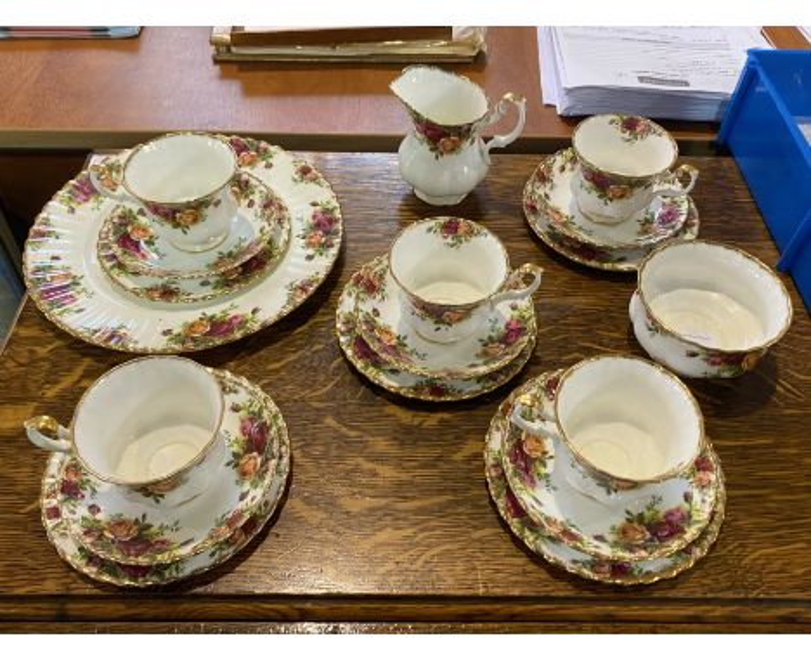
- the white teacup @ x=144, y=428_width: 8.7cm.
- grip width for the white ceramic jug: 10.1cm.
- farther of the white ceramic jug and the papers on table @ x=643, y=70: The papers on table.
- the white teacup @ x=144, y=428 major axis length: 12.2cm.
